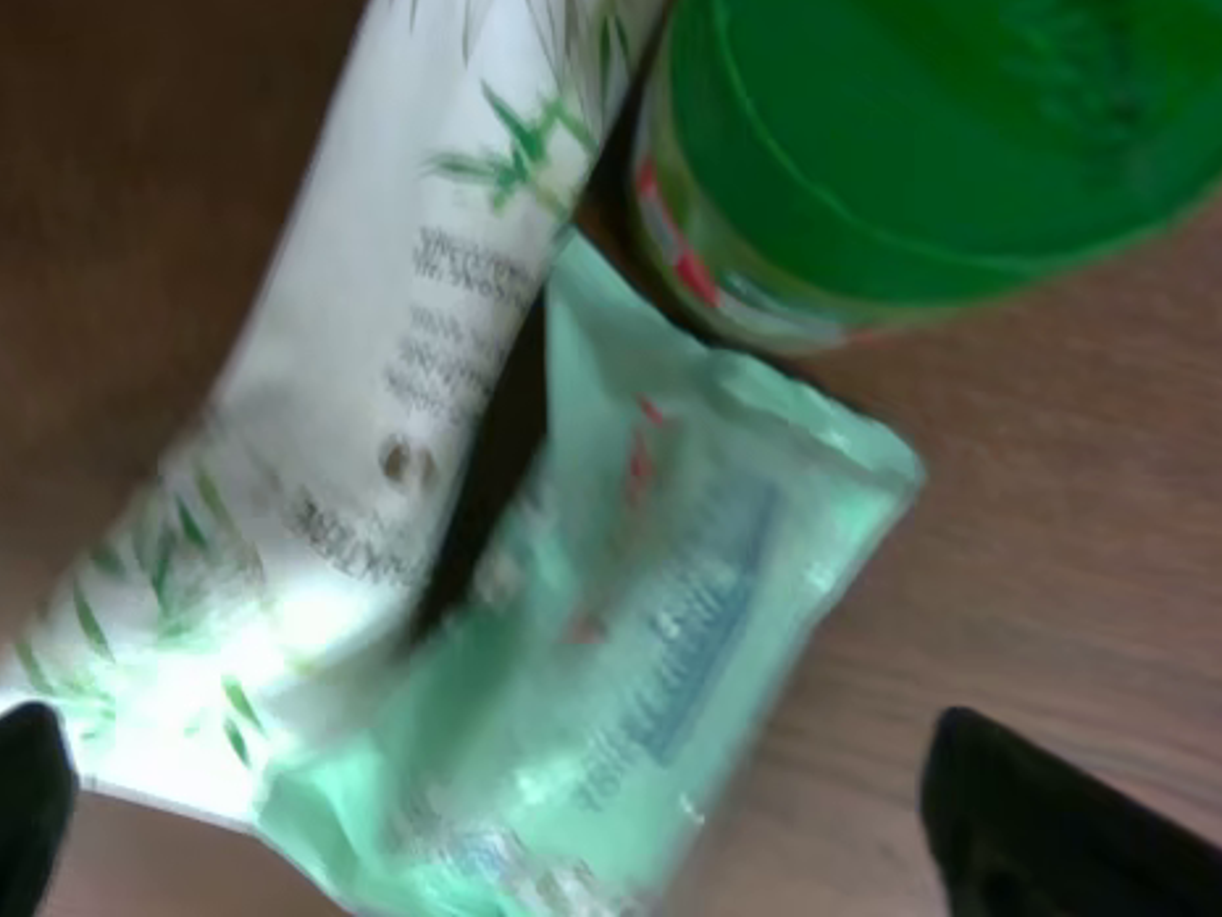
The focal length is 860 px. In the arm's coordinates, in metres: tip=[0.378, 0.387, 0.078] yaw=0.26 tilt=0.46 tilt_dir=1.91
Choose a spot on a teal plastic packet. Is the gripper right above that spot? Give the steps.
Teal plastic packet: pixel (513, 800)
Going straight down, the gripper lands at: (497, 674)
Gap right in the picture ≈ 0.002 m
Gap up in the picture ≈ -0.018 m
Picture right, in the arm's axes = (cos(yaw), sin(yaw)) = (cos(0.26), sin(0.26)) = (0.966, 0.257)
Picture up, in the arm's axes = (-sin(yaw), cos(yaw)) = (-0.257, 0.966)
Move = gap right × picture right + gap up × picture up = 0.002 × (0.966, 0.257) + (-0.018) × (-0.257, 0.966) = (0.007, -0.017) m
New position = tip + move = (0.378, 0.387) + (0.007, -0.017) = (0.385, 0.370) m
Distance to move = √(0.007² + (-0.017)²) = 0.018 m
Lined up (within 0.02 m)? 0.018 < 0.02, so yes
